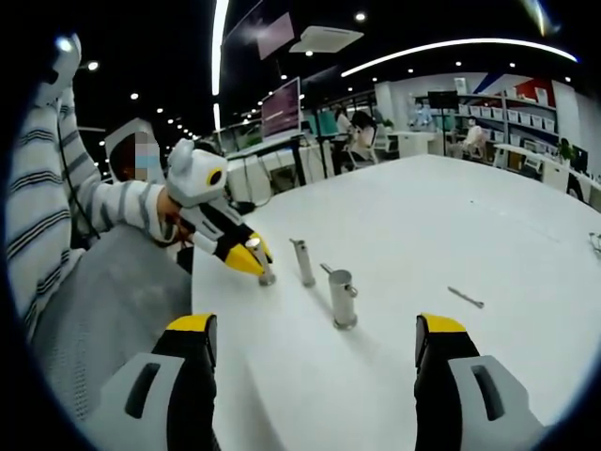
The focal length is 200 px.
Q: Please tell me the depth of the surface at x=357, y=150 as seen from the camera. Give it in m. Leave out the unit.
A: 2.27
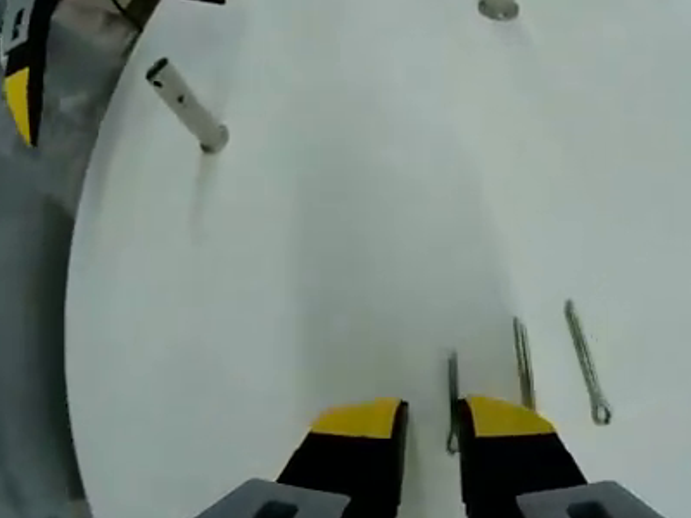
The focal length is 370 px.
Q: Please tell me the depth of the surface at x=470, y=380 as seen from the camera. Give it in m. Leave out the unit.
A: 0.12
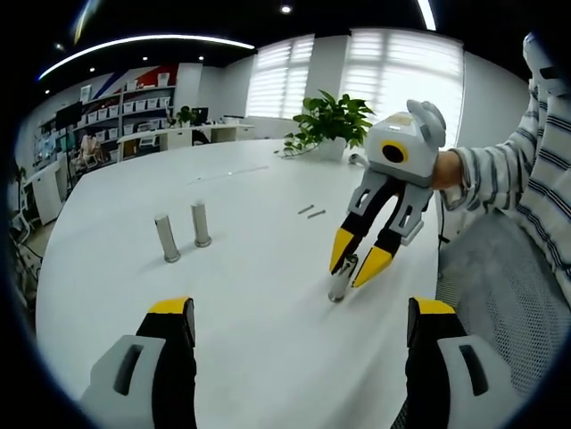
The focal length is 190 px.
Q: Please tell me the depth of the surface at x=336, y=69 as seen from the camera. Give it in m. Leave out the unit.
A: 2.13
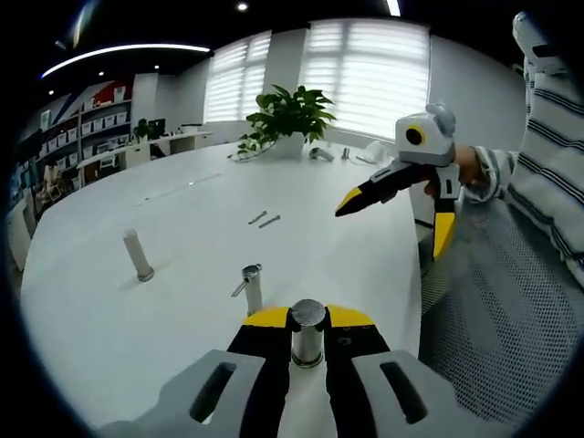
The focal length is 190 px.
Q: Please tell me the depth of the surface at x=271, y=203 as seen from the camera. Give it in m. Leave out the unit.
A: 0.40
